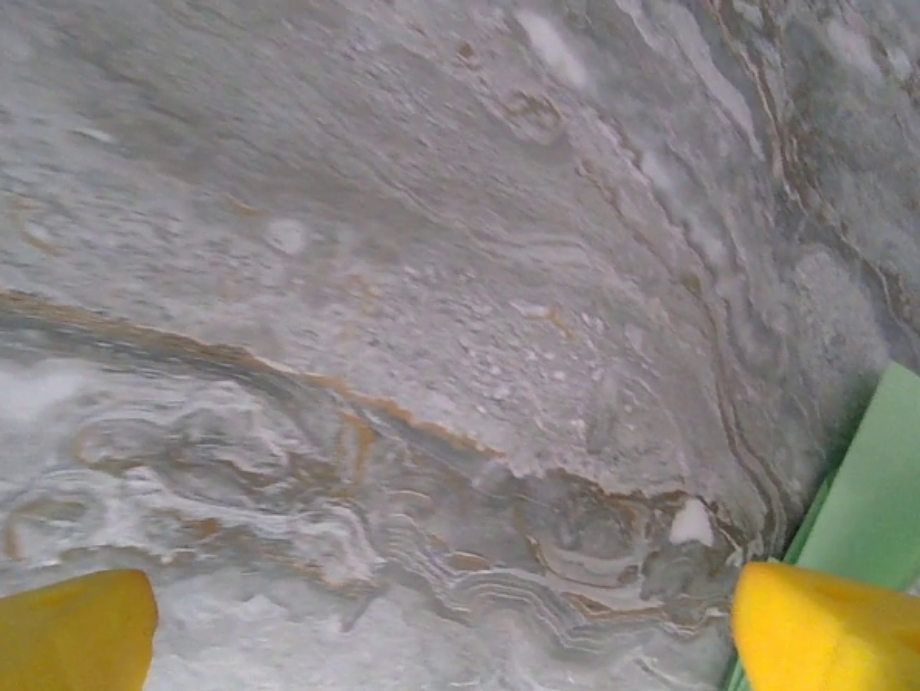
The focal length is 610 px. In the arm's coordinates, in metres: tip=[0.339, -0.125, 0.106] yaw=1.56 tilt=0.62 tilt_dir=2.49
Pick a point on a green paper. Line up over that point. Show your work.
Green paper: pixel (860, 530)
Where the gripper would land: (319, 505)
Offset right in the image ~ 0.227 m
Offset up in the image ~ -0.026 m
Image right, in the arm's axes = (cos(yaw), sin(yaw)) = (cos(1.56), sin(1.56)) = (0.011, 1.000)
Image up, in the arm's axes = (-sin(yaw), cos(yaw)) = (-1.000, 0.011)
Move = offset right * image right + offset up * image up = 0.227 * (0.011, 1.000) + (-0.026) * (-1.000, 0.011) = (0.028, 0.227) m
Goal = tip + move = (0.339, -0.125) + (0.028, 0.227) = (0.367, 0.102) m
Length of the move = sqrt(0.028**2 + 0.227**2) = 0.229 m
Lined up to begin with (within 0.02 m)? 0.229 >= 0.02, so no
